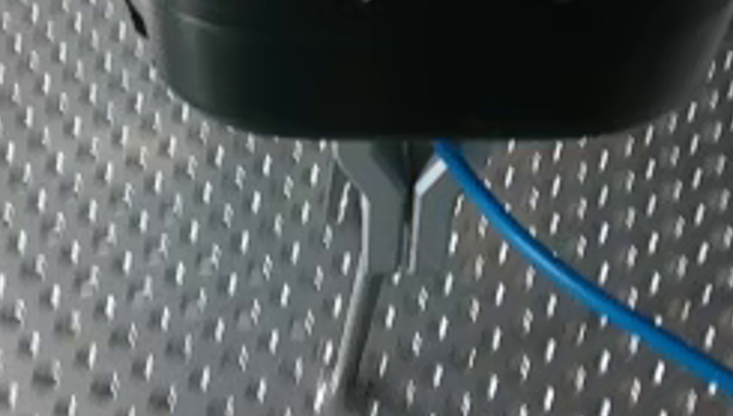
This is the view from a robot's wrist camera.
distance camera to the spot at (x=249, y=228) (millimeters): 352
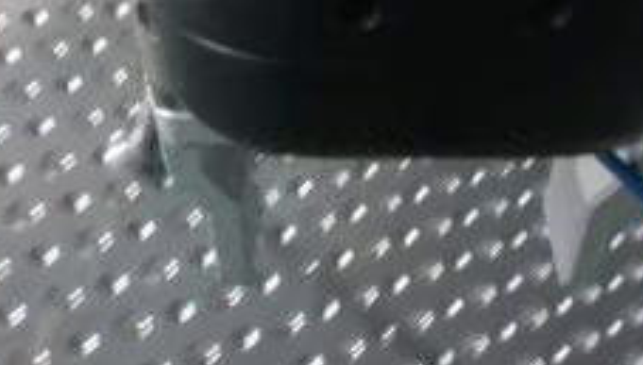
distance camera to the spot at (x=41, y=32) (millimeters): 284
